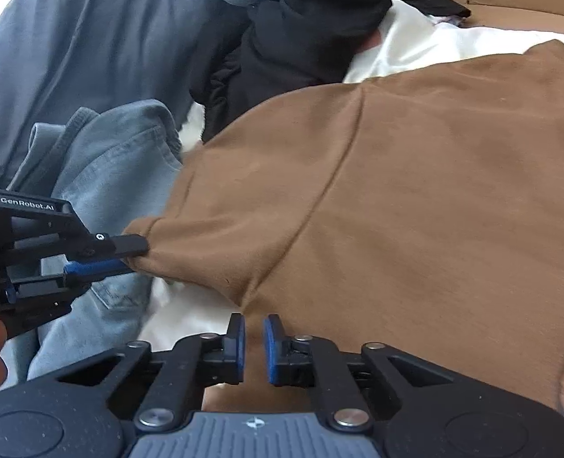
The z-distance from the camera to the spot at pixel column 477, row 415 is 5.2 centimetres.
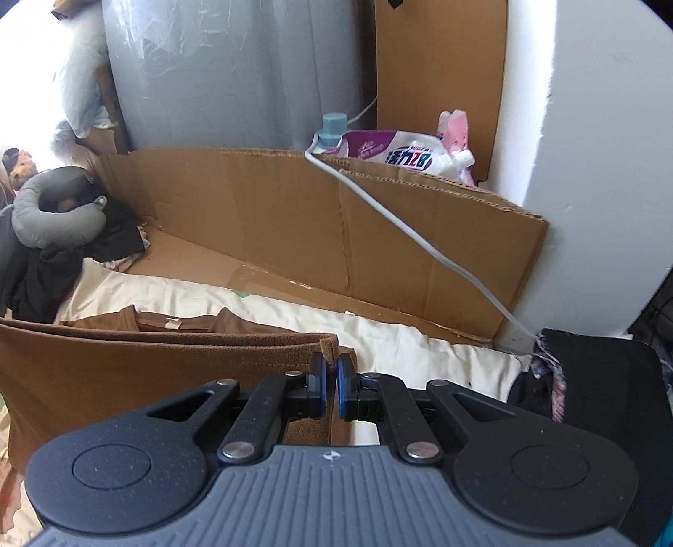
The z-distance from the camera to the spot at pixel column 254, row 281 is 54.1 centimetres.
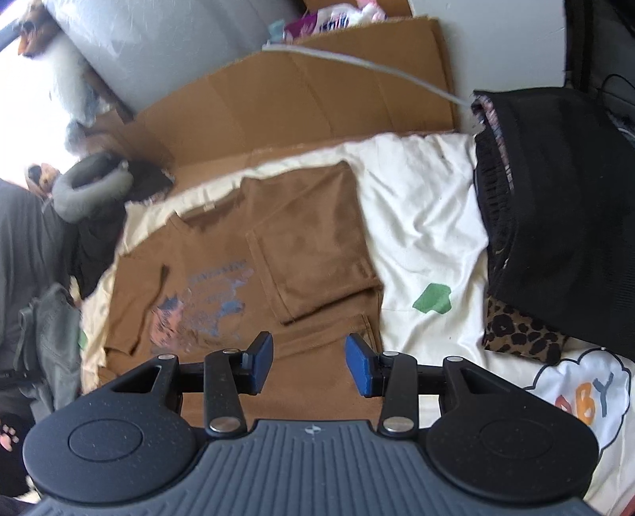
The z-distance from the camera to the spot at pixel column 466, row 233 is 32.8 centimetres.
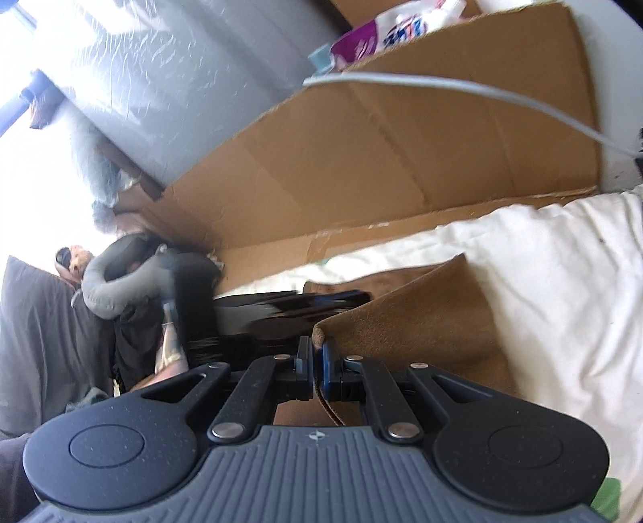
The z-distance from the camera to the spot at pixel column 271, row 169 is 42.8 centimetres.
